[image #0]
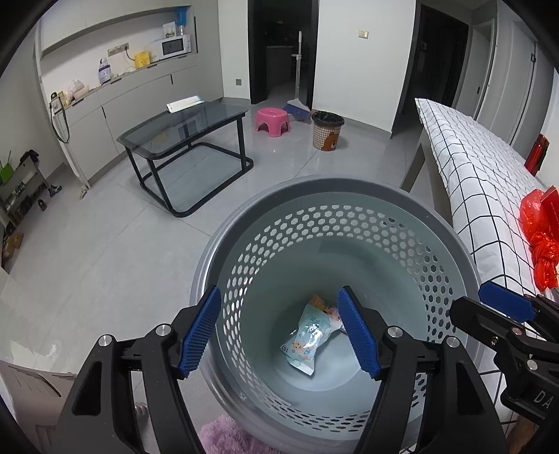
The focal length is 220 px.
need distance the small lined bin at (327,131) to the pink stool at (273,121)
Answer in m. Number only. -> 0.50
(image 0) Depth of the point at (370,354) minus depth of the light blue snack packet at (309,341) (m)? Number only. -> -0.26
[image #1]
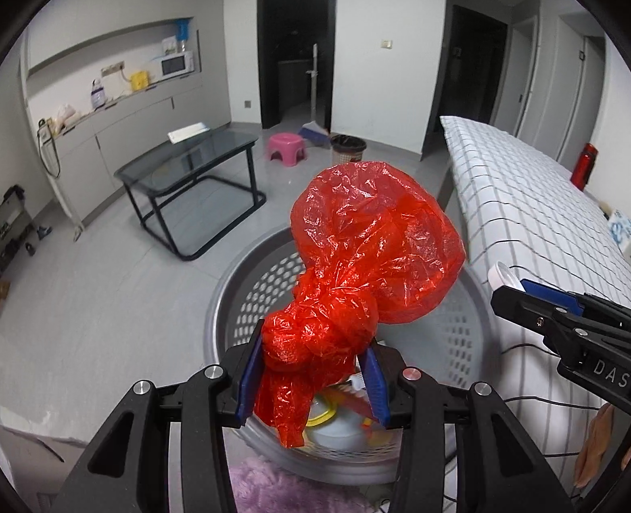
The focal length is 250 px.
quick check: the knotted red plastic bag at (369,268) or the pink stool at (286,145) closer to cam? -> knotted red plastic bag
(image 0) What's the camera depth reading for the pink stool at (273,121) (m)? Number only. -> 1.66
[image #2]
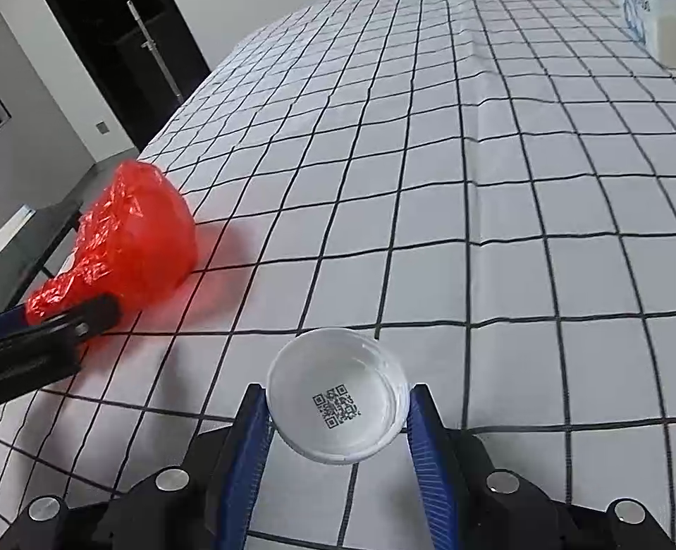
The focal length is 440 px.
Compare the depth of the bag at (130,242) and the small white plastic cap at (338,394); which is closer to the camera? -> small white plastic cap
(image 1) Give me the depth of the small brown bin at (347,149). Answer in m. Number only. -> 1.55
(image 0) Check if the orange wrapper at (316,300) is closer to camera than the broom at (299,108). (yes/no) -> Yes.
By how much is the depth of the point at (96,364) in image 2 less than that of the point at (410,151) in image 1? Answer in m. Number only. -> 1.88
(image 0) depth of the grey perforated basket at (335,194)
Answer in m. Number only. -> 0.23
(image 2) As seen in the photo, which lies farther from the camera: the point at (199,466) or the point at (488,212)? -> point at (488,212)
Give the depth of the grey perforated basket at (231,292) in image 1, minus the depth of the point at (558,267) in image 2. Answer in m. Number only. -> 0.04
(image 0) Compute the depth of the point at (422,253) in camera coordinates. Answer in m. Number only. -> 0.22
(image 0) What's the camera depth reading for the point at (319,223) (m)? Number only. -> 0.26
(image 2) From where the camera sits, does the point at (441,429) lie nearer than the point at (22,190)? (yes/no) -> Yes.
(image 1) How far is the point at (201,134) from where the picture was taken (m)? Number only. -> 1.31
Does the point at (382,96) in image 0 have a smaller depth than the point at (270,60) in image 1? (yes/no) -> Yes.
